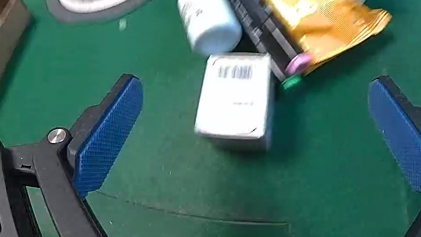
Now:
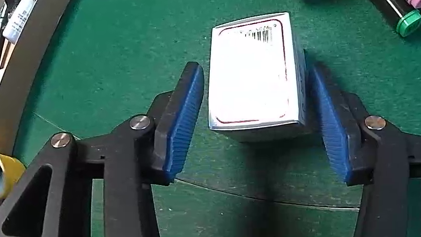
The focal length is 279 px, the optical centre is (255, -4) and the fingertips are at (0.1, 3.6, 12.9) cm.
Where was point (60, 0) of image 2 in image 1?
[10, 42]
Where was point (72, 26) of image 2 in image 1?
[22, 67]
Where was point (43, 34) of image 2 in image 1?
out of view
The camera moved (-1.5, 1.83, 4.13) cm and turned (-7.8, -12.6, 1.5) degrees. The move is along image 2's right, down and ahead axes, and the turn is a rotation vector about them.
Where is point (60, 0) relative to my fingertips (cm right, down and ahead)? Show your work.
Match in image 1: (10, 42)
Lens distortion: too large to triangulate
Estimated depth ≈ 24.2 cm
Right of the camera ≈ -20.5 cm
Down from the camera ≈ 0.4 cm
Offset = (right, down, depth) - fingertips = (-20.5, 0.4, 24.2) - (0.1, 3.6, 12.9) = (-20.6, -3.2, 11.3) cm
If I closed now, would that point be between the fingertips? no
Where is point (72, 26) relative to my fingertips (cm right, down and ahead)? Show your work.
Match in image 1: (22, 67)
Lens distortion: too large to triangulate
Estimated depth ≈ 22.7 cm
Right of the camera ≈ -17.6 cm
Down from the camera ≈ 2.8 cm
Offset = (right, down, depth) - fingertips = (-17.6, 2.8, 22.7) - (0.1, 3.6, 12.9) = (-17.7, -0.8, 9.8) cm
If I closed now, would that point be between the fingertips? no
